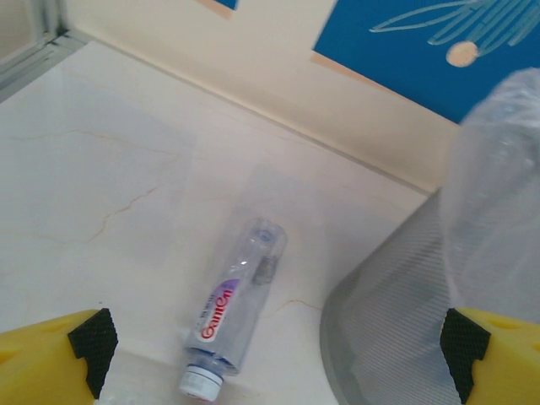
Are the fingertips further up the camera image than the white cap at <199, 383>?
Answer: Yes.
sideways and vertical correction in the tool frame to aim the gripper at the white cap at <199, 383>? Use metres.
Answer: It's 0.058 m to the left and 0.170 m down.
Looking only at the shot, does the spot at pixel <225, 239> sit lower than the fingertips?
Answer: No.
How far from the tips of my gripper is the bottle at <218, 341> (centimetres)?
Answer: Around 20.3 cm to the bottle at <218, 341>.
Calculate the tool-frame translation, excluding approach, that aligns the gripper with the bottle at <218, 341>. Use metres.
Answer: To center the bottle at <218, 341> on the tool axis, the gripper moves 0.046 m to the left and 0.151 m down.
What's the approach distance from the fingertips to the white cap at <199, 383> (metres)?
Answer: About 0.103 m along the axis.
